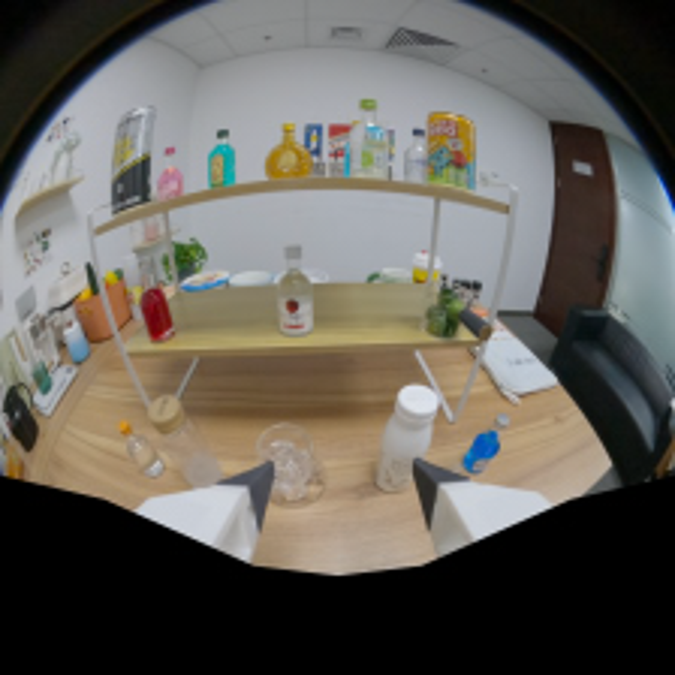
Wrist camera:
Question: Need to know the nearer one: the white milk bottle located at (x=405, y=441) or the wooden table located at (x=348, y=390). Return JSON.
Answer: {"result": "white milk bottle"}

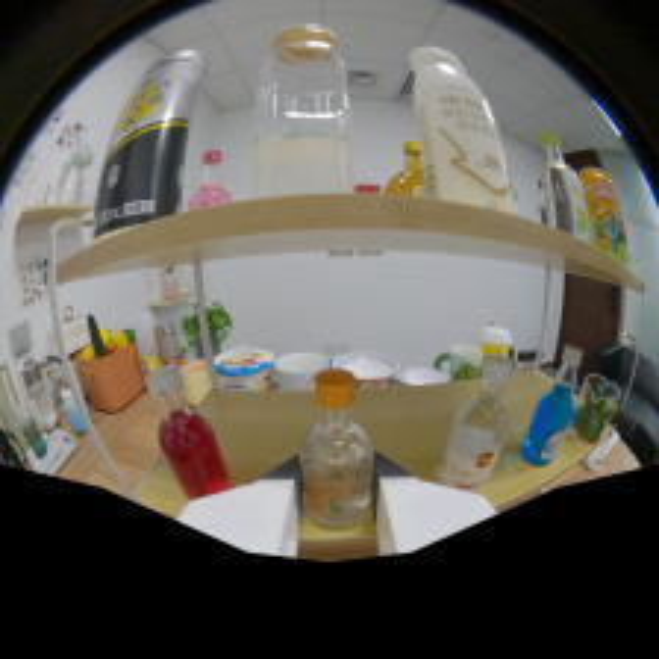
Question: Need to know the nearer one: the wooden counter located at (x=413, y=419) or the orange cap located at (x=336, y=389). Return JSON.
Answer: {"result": "orange cap"}

